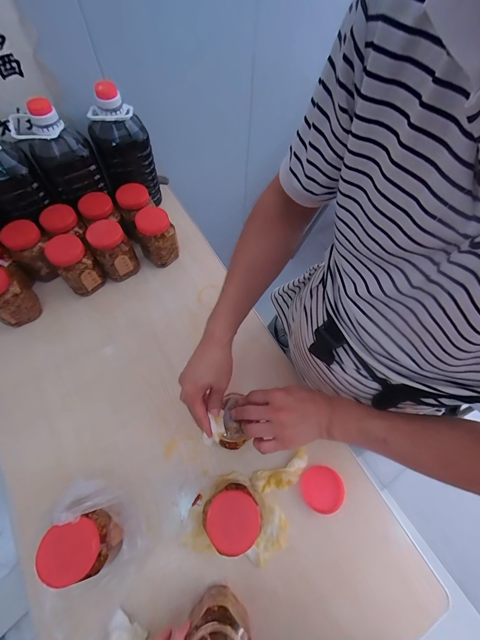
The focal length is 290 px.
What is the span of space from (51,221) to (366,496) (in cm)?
82.9

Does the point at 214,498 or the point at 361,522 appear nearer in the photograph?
the point at 214,498

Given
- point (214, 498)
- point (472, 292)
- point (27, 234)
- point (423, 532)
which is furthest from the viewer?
point (423, 532)

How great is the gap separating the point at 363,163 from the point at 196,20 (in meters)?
0.649

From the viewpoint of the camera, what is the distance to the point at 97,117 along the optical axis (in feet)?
1.815

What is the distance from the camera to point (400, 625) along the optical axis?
441mm

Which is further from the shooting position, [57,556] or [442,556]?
[442,556]

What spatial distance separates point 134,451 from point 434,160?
0.558m

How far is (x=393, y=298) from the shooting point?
0.985 ft

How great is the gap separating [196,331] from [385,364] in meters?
0.471

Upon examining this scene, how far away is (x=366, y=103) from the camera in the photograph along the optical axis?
238mm

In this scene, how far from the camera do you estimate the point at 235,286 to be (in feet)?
1.269

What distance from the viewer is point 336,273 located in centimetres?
38.7

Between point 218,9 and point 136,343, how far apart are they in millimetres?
788

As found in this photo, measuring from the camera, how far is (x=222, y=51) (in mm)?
782

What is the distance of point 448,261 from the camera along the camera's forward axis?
24.3 centimetres

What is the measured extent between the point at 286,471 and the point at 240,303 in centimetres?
31.6

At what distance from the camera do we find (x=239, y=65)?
868 mm

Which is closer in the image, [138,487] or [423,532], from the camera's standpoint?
[138,487]

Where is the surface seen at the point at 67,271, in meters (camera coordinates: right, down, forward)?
(-0.341, -0.096, 0.578)

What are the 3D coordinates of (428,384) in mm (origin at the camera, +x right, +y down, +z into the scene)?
(207, 71, 323)

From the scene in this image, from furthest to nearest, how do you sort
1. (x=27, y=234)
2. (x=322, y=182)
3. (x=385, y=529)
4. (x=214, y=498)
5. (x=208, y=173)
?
(x=208, y=173)
(x=27, y=234)
(x=385, y=529)
(x=214, y=498)
(x=322, y=182)

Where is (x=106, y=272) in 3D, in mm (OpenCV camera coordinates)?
(-299, -107, 658)
